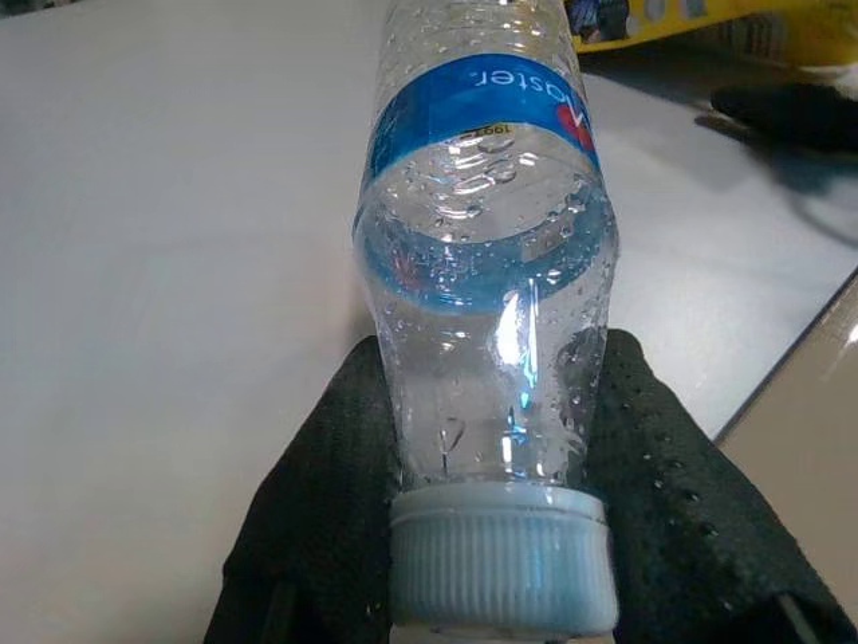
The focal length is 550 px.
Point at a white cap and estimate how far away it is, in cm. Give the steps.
Location: (499, 560)
Edges: (393, 560), (609, 560)
Apparent size = 609 - 393 = 216 px
Real size ≈ 2.5 cm
Depth = focal length * real size / apparent size = 550 * 2.5 / 216 = 6.4 cm
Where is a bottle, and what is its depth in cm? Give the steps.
Location: (484, 235)
Edges: (376, 319), (605, 319)
Apparent size = 605 - 376 = 229 px
Real size ≈ 3.5 cm
Depth = focal length * real size / apparent size = 550 * 3.5 / 229 = 8.4 cm
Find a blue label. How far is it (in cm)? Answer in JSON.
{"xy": [472, 93], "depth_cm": 9.3}
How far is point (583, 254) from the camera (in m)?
0.084
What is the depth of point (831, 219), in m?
0.206
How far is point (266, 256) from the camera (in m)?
0.207
